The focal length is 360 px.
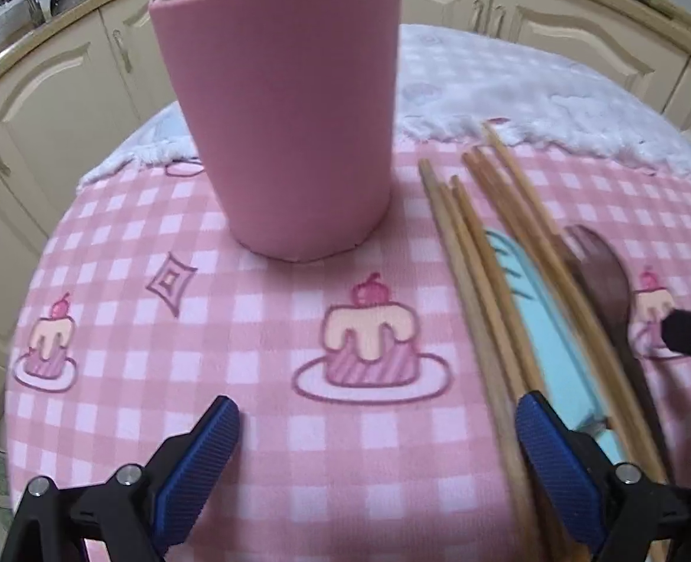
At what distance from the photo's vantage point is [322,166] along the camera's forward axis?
115mm

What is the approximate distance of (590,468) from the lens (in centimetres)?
6.3

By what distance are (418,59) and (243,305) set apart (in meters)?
0.238

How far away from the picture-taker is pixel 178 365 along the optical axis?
0.129 metres

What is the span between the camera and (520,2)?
1.631 ft

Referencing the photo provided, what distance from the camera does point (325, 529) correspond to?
9.7 cm

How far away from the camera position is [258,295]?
0.145m

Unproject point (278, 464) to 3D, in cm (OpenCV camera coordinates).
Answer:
(-2.3, 6.1, 10.9)

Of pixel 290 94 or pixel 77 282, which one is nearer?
pixel 290 94

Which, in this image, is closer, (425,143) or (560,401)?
(560,401)

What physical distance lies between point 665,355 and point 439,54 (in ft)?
0.905

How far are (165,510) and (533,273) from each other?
0.153 meters

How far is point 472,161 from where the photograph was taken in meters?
0.180

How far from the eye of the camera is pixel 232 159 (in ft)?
0.365

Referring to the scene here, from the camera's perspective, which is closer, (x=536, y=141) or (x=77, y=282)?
(x=77, y=282)

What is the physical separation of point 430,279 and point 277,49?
4.06 inches

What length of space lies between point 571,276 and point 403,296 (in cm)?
7.8

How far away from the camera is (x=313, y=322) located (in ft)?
0.450

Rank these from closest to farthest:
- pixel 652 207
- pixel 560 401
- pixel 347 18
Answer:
pixel 347 18 < pixel 560 401 < pixel 652 207

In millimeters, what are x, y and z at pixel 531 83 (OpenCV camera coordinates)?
(146, -164, 235)

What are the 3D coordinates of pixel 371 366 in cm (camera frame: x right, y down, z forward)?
(0.9, 3.0, 12.7)

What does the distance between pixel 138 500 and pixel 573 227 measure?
20.4cm

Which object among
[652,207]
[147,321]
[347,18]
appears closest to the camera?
[347,18]
